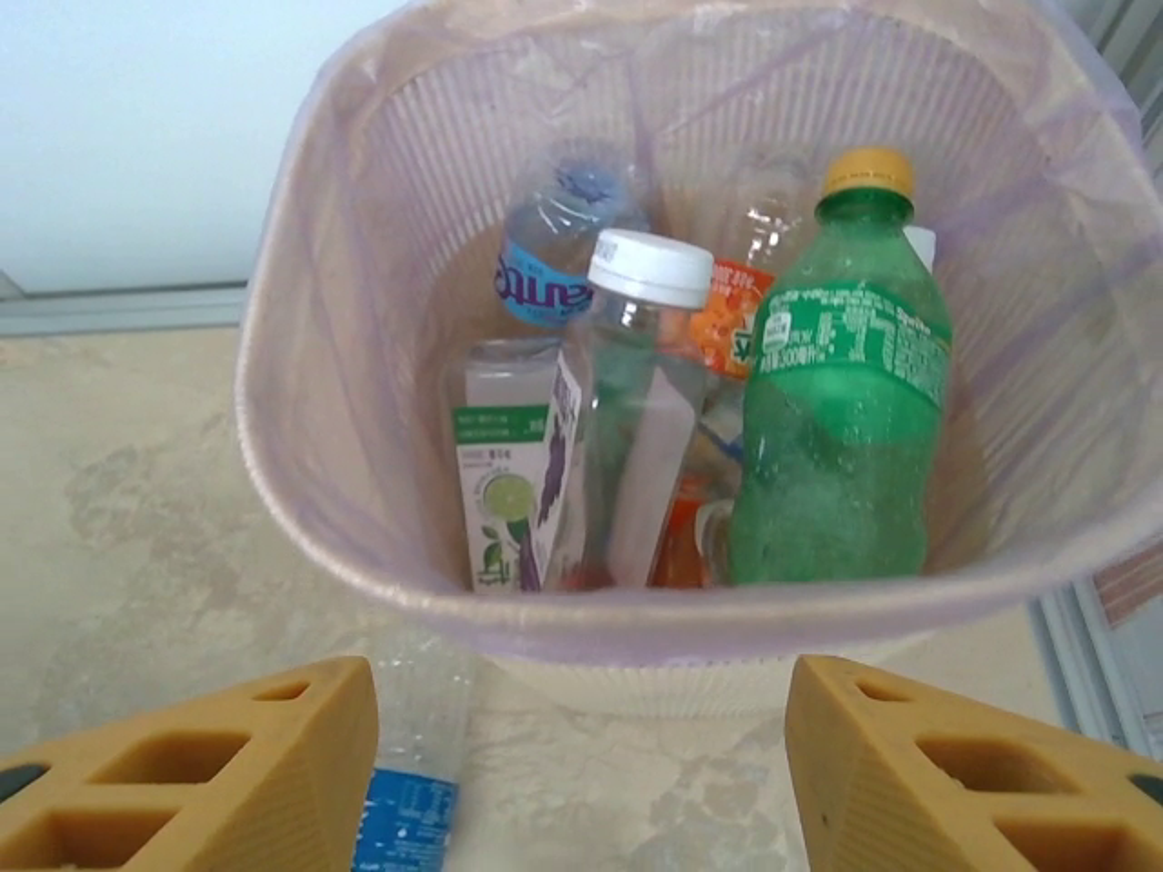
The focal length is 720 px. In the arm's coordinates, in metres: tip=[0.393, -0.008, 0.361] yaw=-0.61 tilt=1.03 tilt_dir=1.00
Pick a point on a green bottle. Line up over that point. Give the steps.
Green bottle: at (845, 418)
Spot straight below the gripper: (632, 831)
Gap right in the image: about 0.070 m
Gap up in the image: about 0.093 m
Image right, in the arm's axes = (cos(yaw), sin(yaw)) = (cos(-0.61), sin(-0.61)) = (0.820, -0.573)
Image up, in the arm's axes = (-sin(yaw), cos(yaw)) = (0.573, 0.820)
Move = gap right * image right + gap up * image up = 0.070 * (0.820, -0.573) + 0.093 * (0.573, 0.820) = (0.111, 0.036) m
Target = tip + move = (0.393, -0.008) + (0.111, 0.036) = (0.504, 0.028) m
Distance to move = sqrt(0.111^2 + 0.036^2) = 0.117 m
Already lined up (within 0.02 m)? 0.117 >= 0.02, so no
